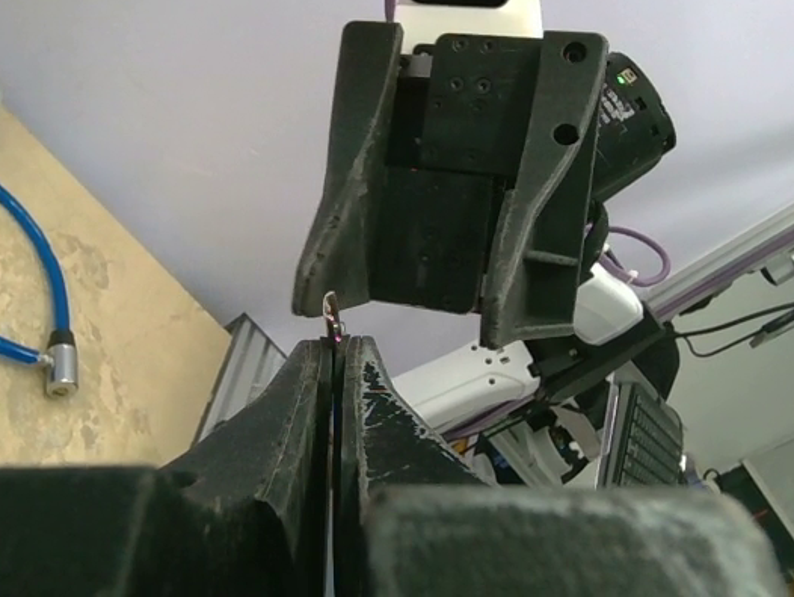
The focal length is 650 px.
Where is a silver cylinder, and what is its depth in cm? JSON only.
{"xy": [64, 371], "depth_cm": 54.3}
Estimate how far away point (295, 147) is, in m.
0.772
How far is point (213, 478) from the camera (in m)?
0.072
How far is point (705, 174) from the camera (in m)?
0.771
